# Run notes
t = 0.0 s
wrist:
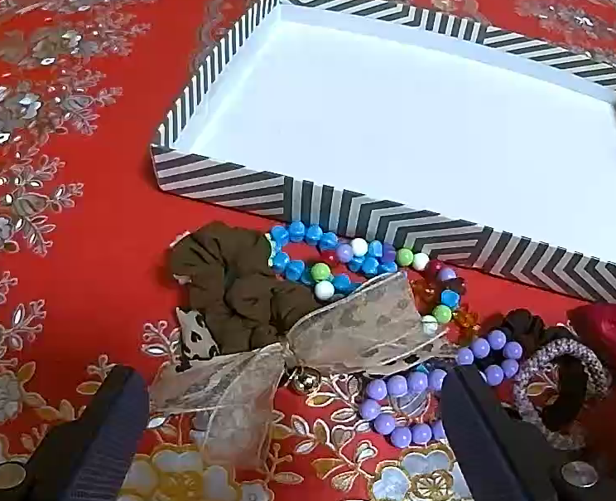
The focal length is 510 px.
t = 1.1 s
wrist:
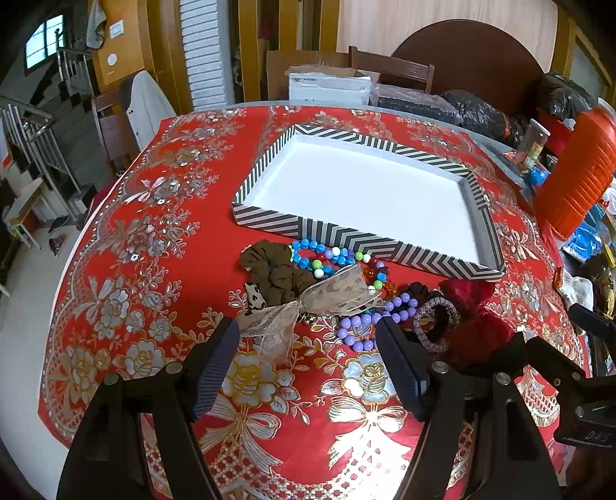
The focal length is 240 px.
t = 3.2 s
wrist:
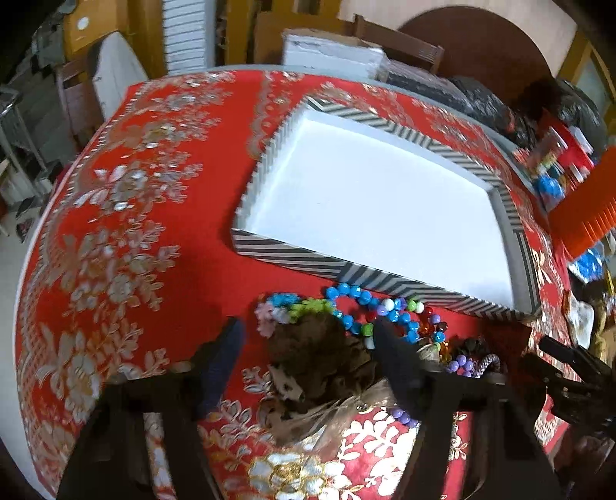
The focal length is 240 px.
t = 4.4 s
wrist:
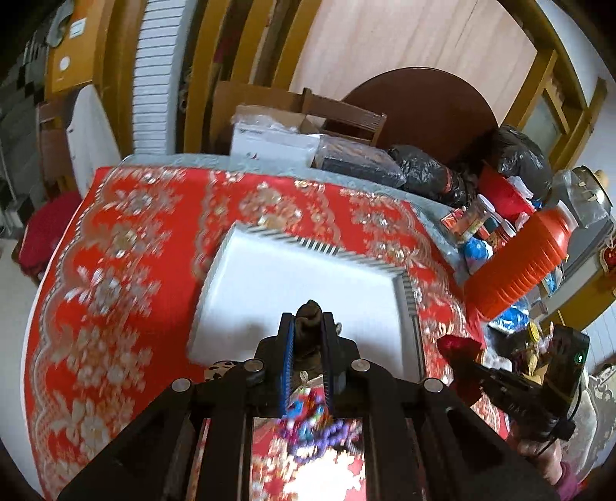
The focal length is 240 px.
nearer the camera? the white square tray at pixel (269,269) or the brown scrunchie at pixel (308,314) I'd say the brown scrunchie.
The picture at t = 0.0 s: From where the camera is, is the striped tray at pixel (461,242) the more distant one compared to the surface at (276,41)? Nope
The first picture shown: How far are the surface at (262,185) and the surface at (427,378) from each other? It's about 123 mm.
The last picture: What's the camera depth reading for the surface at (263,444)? The depth is 209 mm.
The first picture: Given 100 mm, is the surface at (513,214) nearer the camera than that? Nope
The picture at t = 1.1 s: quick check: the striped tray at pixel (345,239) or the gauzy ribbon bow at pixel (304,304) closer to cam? It's the gauzy ribbon bow.
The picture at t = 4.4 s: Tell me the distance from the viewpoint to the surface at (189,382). About 65 mm.
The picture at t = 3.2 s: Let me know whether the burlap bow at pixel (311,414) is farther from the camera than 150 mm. Nope
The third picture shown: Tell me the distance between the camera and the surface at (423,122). It's about 366 mm away.
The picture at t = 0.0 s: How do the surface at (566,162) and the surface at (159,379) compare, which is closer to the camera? the surface at (159,379)
